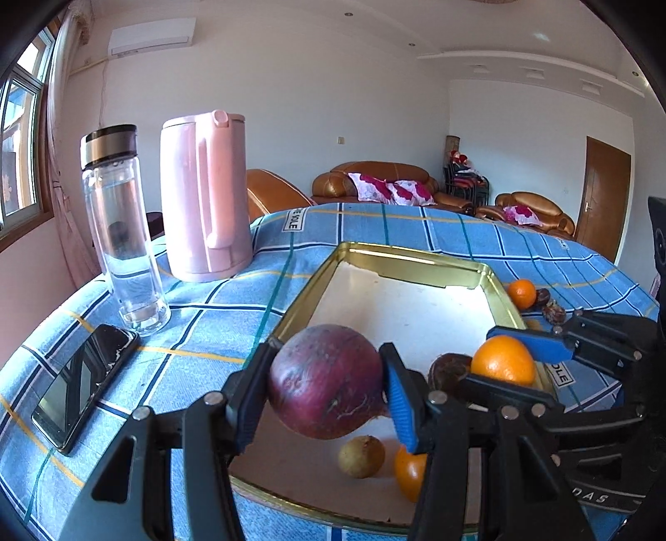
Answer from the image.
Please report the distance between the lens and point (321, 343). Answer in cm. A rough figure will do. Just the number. 10
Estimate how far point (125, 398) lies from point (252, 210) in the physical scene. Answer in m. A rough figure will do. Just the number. 1.20
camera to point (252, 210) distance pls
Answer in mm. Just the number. 1227
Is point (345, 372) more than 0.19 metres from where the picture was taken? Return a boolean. False
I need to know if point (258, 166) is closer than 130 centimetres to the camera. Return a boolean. False
